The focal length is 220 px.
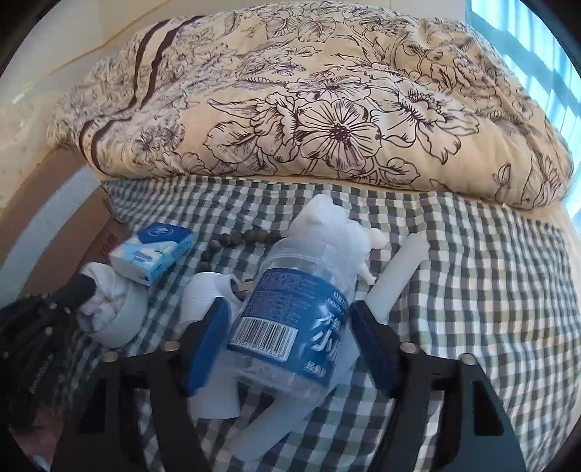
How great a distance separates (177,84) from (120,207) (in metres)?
0.340

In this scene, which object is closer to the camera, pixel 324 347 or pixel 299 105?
pixel 324 347

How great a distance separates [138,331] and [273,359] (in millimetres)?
154

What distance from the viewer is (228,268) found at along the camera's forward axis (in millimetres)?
191

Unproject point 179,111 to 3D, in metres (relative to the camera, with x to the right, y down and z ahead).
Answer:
(-0.172, -0.206, 0.273)

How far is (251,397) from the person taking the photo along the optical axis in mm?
122

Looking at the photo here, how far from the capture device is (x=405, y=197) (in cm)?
20.2

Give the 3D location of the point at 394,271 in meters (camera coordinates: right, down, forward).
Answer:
(0.081, 0.022, 0.160)

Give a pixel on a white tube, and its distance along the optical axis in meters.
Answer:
(395, 275), 0.158 meters

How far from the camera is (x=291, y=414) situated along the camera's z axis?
0.112m

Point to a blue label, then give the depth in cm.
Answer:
[290,326], 9.0 cm

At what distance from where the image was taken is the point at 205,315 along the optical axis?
0.092 m

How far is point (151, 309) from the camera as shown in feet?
0.561

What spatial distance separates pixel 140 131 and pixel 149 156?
0.073 metres

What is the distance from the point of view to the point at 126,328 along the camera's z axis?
14.7 cm

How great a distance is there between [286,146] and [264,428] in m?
0.249

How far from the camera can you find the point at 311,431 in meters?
0.105

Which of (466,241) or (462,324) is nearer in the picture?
(462,324)

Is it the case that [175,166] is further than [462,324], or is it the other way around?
[175,166]

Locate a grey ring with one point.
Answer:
(127,320)
